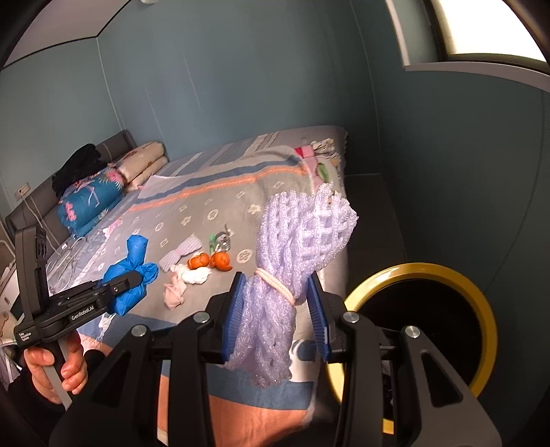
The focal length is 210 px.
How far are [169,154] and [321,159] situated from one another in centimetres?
188.4

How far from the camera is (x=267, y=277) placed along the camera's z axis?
0.366 ft

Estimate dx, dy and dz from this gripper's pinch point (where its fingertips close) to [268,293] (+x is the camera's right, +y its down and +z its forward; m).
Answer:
(-0.005, 0.001, -0.019)

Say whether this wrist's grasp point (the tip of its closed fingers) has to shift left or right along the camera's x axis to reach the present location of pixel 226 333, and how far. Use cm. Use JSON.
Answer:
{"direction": "left", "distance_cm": 2.0}

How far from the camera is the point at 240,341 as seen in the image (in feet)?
0.34

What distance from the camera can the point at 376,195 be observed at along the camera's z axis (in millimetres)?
1407

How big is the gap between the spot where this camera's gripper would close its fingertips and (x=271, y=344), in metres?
0.04

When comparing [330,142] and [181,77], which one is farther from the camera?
[181,77]

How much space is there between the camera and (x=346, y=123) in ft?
4.82

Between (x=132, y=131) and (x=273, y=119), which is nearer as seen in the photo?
(x=273, y=119)

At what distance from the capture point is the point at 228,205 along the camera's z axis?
0.73 metres

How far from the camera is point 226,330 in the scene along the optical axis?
7.3 cm

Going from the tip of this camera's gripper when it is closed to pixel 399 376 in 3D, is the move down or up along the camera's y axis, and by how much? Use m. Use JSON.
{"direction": "down", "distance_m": 0.017}

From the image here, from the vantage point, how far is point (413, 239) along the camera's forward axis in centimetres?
83.5

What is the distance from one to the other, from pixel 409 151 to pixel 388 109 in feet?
1.33

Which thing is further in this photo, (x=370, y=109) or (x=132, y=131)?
(x=132, y=131)

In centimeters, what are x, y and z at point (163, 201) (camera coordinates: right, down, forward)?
(-58.9, -11.3, 98.9)

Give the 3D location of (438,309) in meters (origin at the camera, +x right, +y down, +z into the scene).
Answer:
(0.293, 0.156, 0.277)

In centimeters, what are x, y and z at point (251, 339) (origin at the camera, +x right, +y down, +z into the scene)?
(-1.4, 6.3, 10.3)

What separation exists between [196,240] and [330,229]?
56.2cm

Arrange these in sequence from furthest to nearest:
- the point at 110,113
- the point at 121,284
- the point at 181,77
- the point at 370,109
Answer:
the point at 110,113
the point at 181,77
the point at 370,109
the point at 121,284

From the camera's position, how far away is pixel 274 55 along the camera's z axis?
4.086ft

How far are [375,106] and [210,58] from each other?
4.626 ft

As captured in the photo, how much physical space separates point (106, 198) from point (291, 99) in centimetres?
168.3

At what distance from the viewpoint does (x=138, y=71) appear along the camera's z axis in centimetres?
144.3

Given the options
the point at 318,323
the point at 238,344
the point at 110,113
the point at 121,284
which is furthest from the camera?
the point at 110,113
